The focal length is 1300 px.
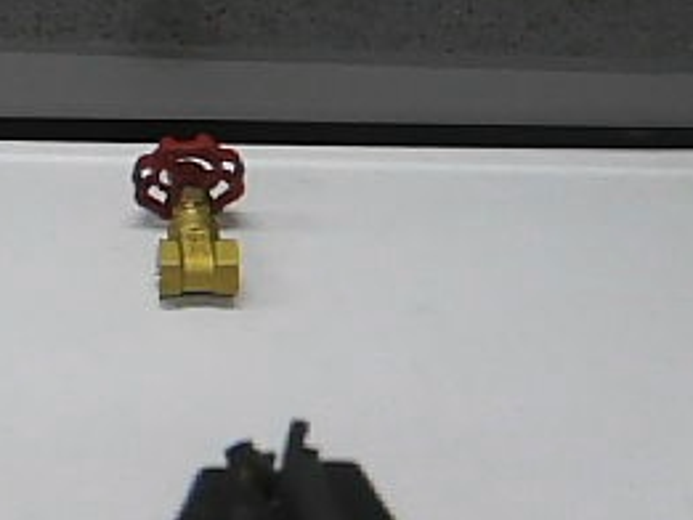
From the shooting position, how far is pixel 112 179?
2.085 feet

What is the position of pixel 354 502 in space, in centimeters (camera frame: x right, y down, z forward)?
(0.1, 2.1, 11.5)

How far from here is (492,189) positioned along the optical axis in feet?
2.18

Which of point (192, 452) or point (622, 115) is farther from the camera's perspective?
point (622, 115)

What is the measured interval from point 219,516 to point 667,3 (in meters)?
0.60

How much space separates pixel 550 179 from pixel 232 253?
20.0cm

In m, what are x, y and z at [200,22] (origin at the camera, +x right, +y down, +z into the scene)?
(-0.071, -0.115, 0.625)

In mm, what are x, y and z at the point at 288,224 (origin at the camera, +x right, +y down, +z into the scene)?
(-28, -17, 622)

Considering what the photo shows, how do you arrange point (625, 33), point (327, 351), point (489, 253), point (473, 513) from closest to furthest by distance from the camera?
point (473, 513) → point (327, 351) → point (489, 253) → point (625, 33)

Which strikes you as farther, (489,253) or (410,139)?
(410,139)

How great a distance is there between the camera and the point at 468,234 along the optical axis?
2.069 ft

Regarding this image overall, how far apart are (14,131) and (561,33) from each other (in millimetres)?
282

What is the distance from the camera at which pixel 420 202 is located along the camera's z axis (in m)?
0.65

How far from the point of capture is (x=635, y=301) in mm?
602

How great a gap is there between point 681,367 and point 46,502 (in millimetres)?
274

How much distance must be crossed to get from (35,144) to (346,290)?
0.19 meters

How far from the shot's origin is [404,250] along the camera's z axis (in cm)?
61.5

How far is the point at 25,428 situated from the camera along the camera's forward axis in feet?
1.60

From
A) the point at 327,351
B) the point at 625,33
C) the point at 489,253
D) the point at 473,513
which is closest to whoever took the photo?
the point at 473,513

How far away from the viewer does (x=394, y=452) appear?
0.50 meters

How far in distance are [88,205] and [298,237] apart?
10.1 centimetres

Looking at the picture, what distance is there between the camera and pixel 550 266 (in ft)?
2.02
